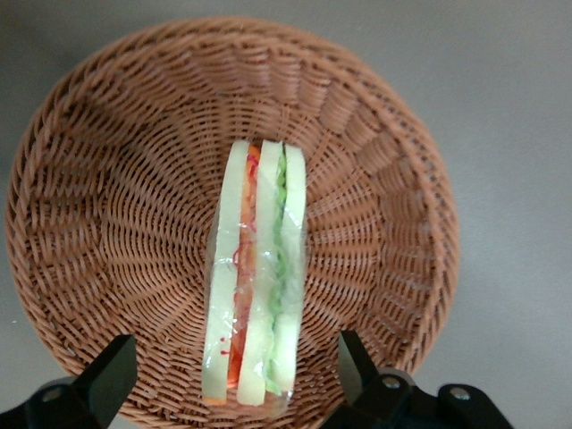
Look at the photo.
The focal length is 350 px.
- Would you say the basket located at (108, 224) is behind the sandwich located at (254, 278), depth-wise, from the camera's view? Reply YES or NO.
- YES
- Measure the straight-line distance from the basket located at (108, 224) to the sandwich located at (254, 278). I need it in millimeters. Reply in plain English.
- Around 151 millimetres.
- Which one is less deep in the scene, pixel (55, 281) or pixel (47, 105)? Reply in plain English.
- The nearer one is pixel (47, 105).
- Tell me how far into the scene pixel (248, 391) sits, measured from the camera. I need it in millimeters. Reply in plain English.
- 165 millimetres from the camera.
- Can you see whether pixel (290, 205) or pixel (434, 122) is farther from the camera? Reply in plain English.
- I'd go with pixel (434, 122).
